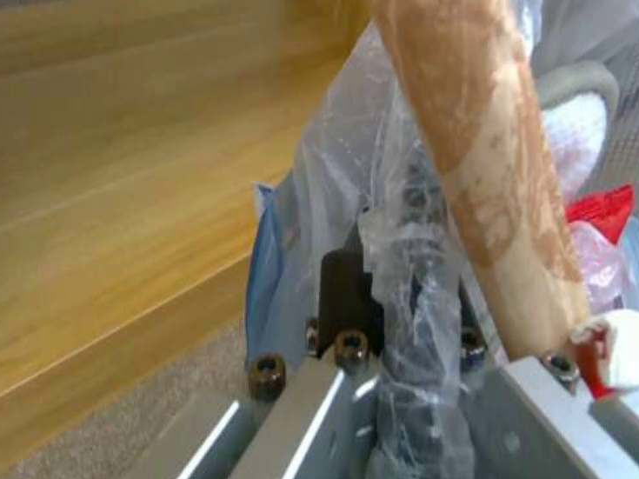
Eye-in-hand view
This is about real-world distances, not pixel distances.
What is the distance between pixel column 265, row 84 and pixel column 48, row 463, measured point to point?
40.1 centimetres.
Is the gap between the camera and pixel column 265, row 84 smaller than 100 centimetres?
Yes.
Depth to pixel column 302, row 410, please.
8.1 centimetres.
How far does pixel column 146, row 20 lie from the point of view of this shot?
58.2 centimetres.
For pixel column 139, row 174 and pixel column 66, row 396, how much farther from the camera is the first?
7.6 centimetres.
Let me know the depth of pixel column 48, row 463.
39.2 centimetres.
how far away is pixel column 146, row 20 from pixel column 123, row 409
38.3 centimetres.
